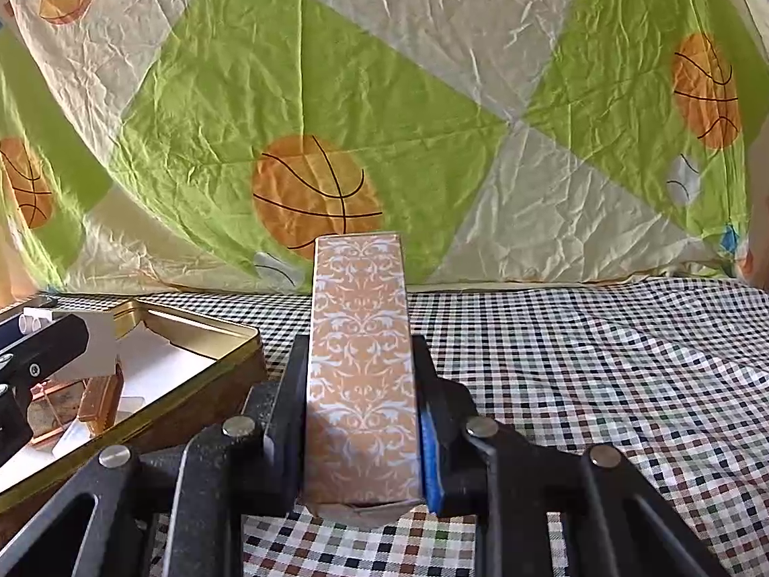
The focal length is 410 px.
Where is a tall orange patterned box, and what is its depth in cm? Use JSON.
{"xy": [363, 461], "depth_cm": 7.7}
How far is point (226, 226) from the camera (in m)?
0.51
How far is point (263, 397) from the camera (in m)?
0.09
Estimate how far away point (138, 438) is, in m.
0.20
